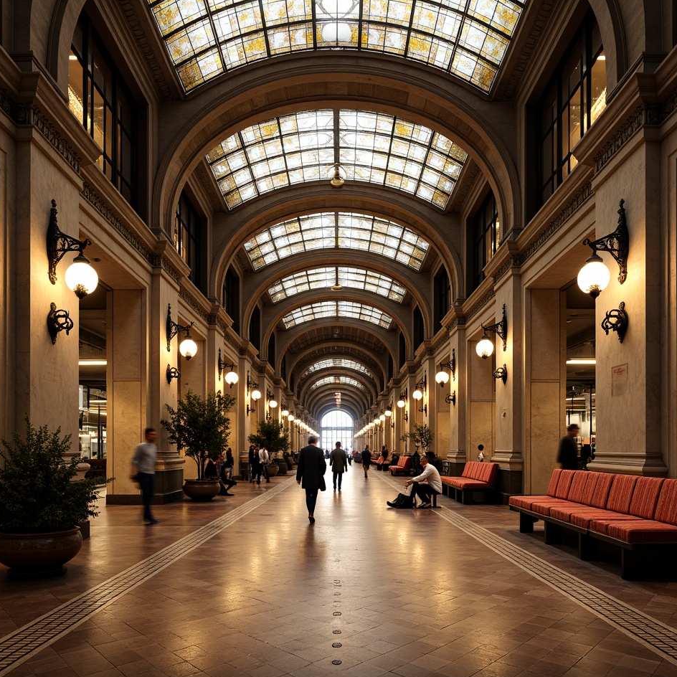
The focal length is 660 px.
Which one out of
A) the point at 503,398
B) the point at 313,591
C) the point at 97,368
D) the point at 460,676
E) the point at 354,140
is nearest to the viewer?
the point at 460,676

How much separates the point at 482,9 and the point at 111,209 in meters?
8.54

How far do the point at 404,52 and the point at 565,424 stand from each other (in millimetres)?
9363

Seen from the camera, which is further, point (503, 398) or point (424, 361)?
point (424, 361)

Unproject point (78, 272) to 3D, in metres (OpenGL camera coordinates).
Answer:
(-3.42, 0.87, -8.66)

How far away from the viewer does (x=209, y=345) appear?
2119cm

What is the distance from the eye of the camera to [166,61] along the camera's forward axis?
14.1 metres

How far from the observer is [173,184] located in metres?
16.1

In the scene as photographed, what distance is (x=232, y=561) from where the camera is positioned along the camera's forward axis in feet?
25.0

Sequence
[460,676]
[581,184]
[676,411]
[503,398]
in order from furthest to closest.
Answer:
[503,398], [581,184], [676,411], [460,676]

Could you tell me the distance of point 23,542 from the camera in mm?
6360

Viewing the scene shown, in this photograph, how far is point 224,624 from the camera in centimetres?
494

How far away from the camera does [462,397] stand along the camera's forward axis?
20075 mm

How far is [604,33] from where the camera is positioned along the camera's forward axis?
375 inches

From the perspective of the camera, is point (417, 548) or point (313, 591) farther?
point (417, 548)

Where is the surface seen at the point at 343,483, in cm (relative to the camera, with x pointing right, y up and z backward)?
(19, -589, -2674)

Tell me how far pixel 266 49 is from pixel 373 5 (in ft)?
8.87

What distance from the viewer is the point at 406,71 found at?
51.3 feet

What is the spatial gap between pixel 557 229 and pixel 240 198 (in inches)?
507

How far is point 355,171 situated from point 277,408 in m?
19.9

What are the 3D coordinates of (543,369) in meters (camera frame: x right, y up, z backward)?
(4.33, -0.66, -13.91)

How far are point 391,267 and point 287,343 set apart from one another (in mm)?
13782
